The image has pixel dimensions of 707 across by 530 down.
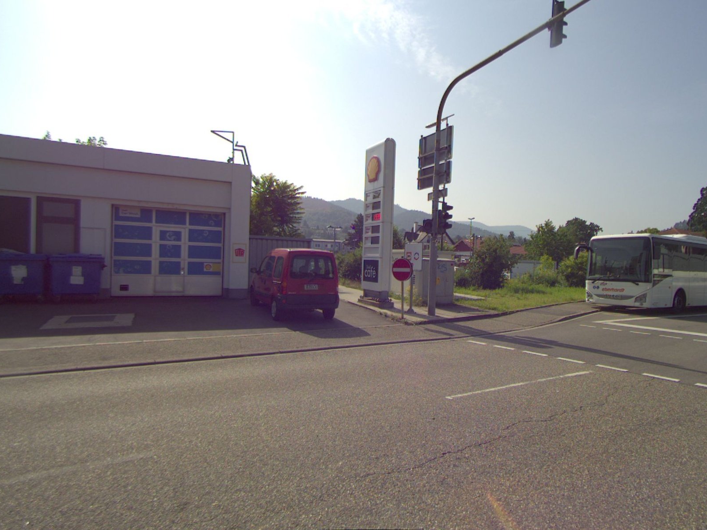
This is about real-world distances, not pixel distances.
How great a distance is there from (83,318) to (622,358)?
11.1 meters

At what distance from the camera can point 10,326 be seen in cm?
918

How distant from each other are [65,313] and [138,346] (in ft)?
13.8

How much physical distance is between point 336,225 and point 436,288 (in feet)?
81.2

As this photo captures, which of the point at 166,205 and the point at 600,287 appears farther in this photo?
the point at 600,287

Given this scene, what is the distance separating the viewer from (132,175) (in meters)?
13.7

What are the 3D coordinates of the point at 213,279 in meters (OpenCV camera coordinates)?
(-4.79, 0.49, 15.24)

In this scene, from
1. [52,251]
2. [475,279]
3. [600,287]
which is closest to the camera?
[52,251]

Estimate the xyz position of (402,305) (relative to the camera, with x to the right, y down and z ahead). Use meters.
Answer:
(1.57, 1.25, 13.72)

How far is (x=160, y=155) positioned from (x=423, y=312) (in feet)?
30.6

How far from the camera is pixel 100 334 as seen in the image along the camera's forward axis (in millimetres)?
8715

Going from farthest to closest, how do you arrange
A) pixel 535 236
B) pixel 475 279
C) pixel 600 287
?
pixel 535 236, pixel 475 279, pixel 600 287

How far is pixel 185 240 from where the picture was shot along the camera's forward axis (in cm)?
1483

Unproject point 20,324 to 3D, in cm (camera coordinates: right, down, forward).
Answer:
(-687, 118, 937)

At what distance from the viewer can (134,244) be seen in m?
14.2

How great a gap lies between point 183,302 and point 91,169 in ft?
15.3

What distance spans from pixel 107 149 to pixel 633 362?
46.9ft

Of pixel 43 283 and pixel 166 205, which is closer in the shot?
pixel 43 283

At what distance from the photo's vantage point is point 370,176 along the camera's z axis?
1409 centimetres

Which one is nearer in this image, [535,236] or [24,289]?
[24,289]

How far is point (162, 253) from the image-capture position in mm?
14589

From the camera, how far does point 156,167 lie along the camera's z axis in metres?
13.8

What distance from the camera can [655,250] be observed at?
610 inches
